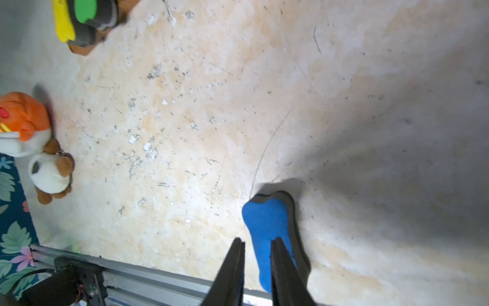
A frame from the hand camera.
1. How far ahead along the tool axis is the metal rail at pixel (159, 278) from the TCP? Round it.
The fingertips would draw level with the metal rail at pixel (159, 278) after a forward move of 3 inches.
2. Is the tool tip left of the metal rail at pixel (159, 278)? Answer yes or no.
No
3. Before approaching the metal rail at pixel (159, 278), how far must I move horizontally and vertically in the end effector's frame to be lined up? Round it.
To center the metal rail at pixel (159, 278) on the tool axis, the gripper moves 5 inches left and 6 inches down.
